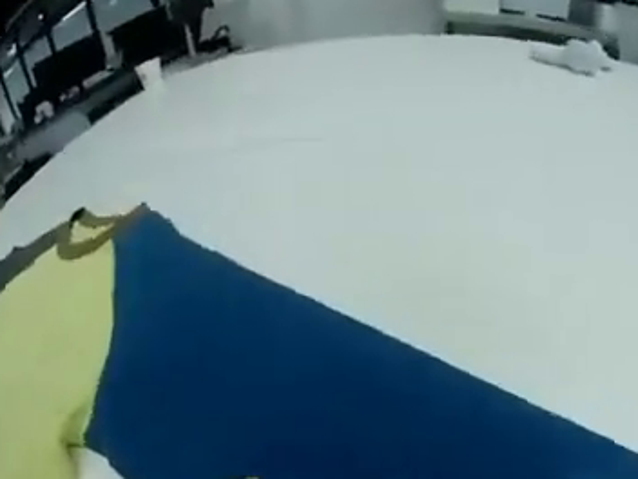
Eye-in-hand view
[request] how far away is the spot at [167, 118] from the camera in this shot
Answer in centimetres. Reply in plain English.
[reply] The estimated depth of the spot at [167, 118] from the camera is 61.4cm.
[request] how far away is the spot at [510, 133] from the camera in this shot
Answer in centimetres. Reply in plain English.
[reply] The estimated depth of the spot at [510, 133] from the camera is 32.9cm.
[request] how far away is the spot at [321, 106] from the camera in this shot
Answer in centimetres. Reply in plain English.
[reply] The estimated depth of the spot at [321, 106] from the camera is 46.1cm.
